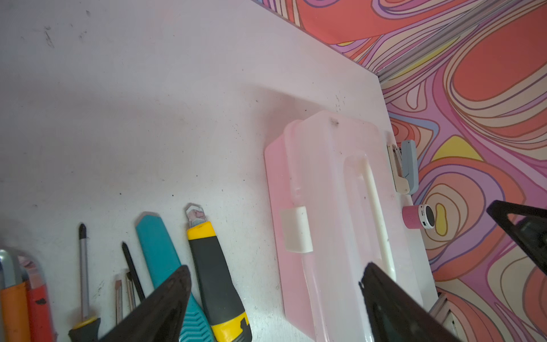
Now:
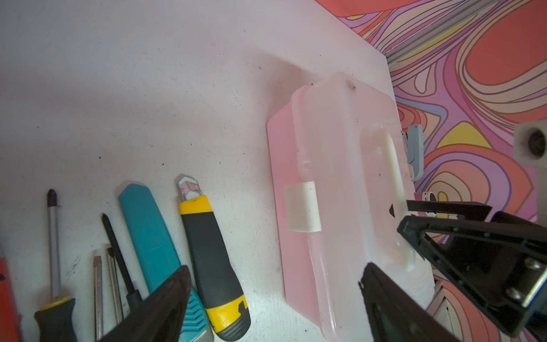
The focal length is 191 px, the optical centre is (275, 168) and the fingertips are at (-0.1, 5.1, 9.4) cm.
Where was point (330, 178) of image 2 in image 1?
[318, 204]
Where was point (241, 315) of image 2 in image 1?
[243, 331]
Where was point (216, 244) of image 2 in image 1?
[220, 265]
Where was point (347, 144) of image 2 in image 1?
[330, 176]
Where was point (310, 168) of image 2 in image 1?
[301, 194]
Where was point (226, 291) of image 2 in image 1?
[229, 308]
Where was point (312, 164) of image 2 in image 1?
[303, 190]
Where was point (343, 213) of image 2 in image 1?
[329, 236]
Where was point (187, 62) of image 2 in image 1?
[193, 103]
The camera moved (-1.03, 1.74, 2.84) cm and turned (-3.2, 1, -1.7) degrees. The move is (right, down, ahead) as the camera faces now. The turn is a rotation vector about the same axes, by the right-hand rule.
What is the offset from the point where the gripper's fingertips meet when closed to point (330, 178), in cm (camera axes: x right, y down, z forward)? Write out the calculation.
Same point in image 1: (318, 204)
Lens distortion: small
With the camera's turn undone = (318, 204) rotated by (3.2, -1, 1.7) degrees = (313, 194)
Disparity in x = 313 - 330 = -17 px
Pixels from centre = 313 - 275 = 38 px
Depth = (focal length * move right - pixels from centre * move ahead) / disparity = (191 * (-1.03) - 38 * 2.84) / (-17) = (-196.73 - 107.92) / (-17) = -304.65 / (-17) = 17.9 cm
Right of the camera = (x - centre x) * depth / focal length = (330 - 275) * 17.9 / 191 = 5.2 cm
Down from the camera = (y - centre y) * depth / focal length = (178 - 168) * 17.9 / 191 = 0.9 cm
From the fingertips = (right, down, depth) - fingertips = (5.2, 0.9, 17.9) - (-0.1, 5.1, 9.4) = (5.3, -4.2, 8.5) cm
Between the fingers? no
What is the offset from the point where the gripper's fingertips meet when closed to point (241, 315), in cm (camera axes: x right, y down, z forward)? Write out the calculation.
Same point in image 1: (243, 331)
Lens distortion: small
With the camera's turn undone = (243, 331) rotated by (3.2, -1, 1.7) degrees = (237, 313)
Disparity in x = 237 - 241 = -4 px, too small to triangulate
Estimated depth: about 20.0 cm
Right of the camera: about -3.6 cm
Down from the camera: about 14.4 cm
From the fingertips = (right, down, depth) - fingertips = (-3.6, 14.4, 20.0) - (-0.1, 5.1, 9.4) = (-3.5, 9.3, 10.6) cm
Between the fingers? no
